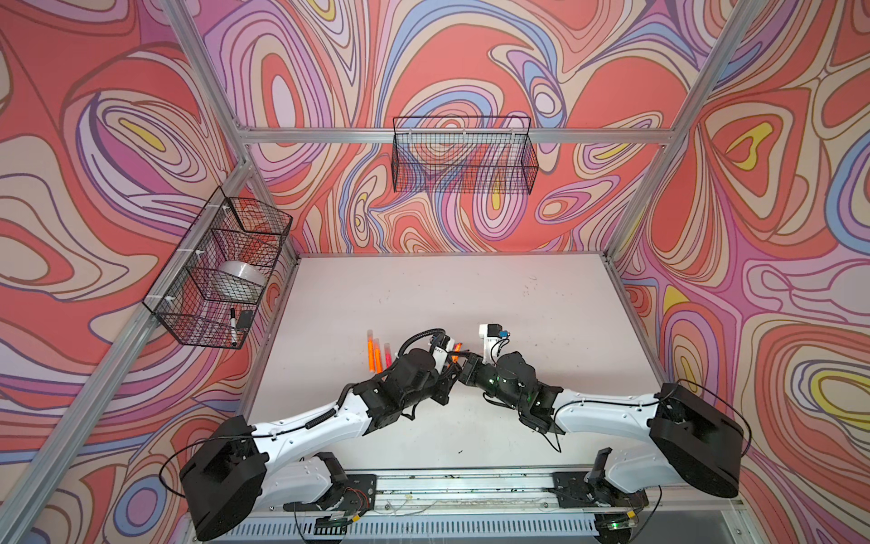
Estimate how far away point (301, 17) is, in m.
0.747
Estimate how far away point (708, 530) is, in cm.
71.2
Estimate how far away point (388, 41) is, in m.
0.787
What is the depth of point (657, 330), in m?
1.033
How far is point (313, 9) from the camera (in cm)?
73.8
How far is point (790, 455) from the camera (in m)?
0.633
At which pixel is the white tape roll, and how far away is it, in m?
(243, 274), 0.743 m
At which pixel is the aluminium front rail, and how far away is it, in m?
(491, 490), 0.759 m
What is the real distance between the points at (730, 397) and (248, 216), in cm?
133.3
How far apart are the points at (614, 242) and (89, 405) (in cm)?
143.4
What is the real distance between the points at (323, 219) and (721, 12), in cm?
117.7
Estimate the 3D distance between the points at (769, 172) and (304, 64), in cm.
105.9
